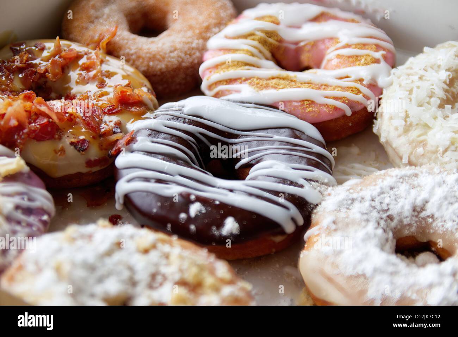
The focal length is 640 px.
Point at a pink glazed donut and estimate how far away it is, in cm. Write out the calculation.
Location: (302, 65)
Endpoints: (206, 51), (388, 77)
Size in pixels = √((388 - 206)² + (77 - 51)²) = 184 px
Actual size ≈ 9.0 cm
Distance from the camera = focal length × actual size / size in pixels = 640 × 9.0 / 184 = 31.3 cm
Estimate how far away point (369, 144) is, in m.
0.316
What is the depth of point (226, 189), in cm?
26.2
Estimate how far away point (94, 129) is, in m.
0.276
